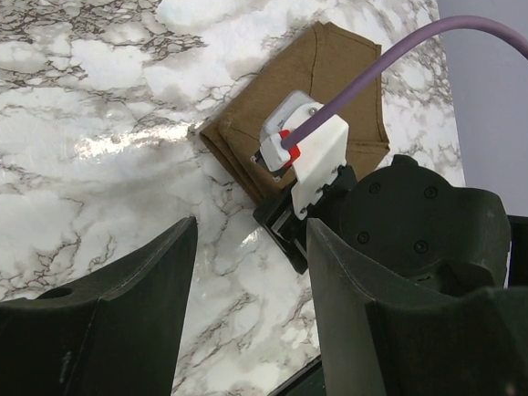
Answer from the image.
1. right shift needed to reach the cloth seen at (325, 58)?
Yep
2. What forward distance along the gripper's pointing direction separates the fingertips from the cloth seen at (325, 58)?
Estimated 33.6 cm.
